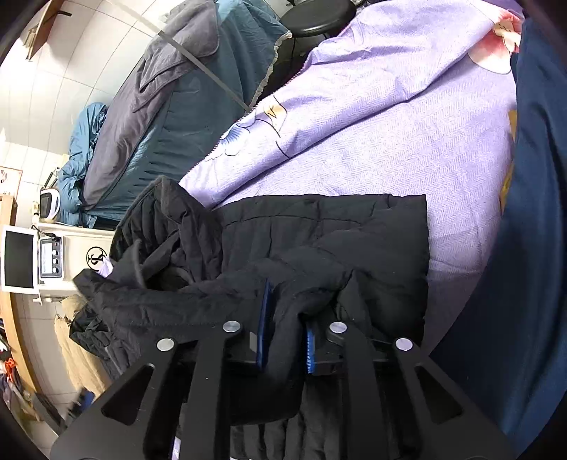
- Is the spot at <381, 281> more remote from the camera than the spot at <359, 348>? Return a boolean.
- True
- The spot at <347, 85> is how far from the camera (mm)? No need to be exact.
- 180 mm
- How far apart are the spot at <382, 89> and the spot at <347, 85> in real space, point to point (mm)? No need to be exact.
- 38 mm
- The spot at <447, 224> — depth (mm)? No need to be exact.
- 128 mm
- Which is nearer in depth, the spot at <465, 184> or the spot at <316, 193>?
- The spot at <465, 184>
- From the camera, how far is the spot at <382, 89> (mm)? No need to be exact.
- 158 mm
